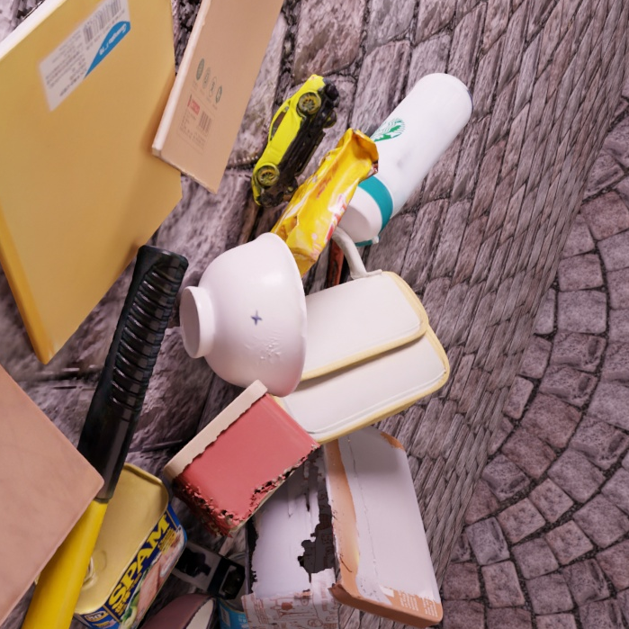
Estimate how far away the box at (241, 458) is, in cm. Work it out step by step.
Opposite edges: (286, 411), (190, 508)
Actual span across the line of sight ≈ 9.7 cm
Apparent span = √((286 - 190)² + (508 - 411)²) = 136 px
Focal length ≈ 830 px
Distance = focal length · actual span / apparent span = 830 · 9.7 / 136 = 59.2 cm
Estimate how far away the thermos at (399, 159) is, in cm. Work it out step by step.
Opposite edges: (456, 77), (340, 229)
Actual span across the line of sight ≈ 18.1 cm
Apparent span = √((456 - 340)² + (229 - 77)²) = 191 px
Distance = focal length · actual span / apparent span = 830 · 18.1 / 191 = 78.7 cm
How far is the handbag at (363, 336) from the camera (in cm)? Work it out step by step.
Opposite edges: (338, 230), (319, 443)
Actual span across the line of sight ≈ 17.8 cm
Apparent span = √((338 - 319)² + (443 - 230)²) = 214 px
Distance = focal length · actual span / apparent span = 830 · 17.8 / 214 = 69.0 cm
